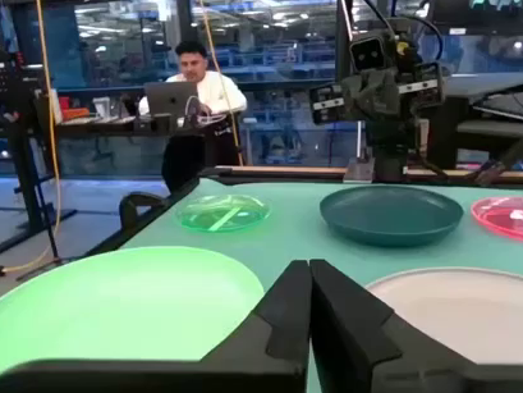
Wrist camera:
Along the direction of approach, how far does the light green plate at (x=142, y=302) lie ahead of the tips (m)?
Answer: The approach depth from the fingertips to the light green plate at (x=142, y=302) is about 0.275 m.
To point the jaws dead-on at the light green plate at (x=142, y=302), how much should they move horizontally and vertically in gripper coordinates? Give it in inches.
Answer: In gripper coordinates, pointing the fingers straight at the light green plate at (x=142, y=302) calls for a shift of 5.6 in to the left and 7.4 in down.
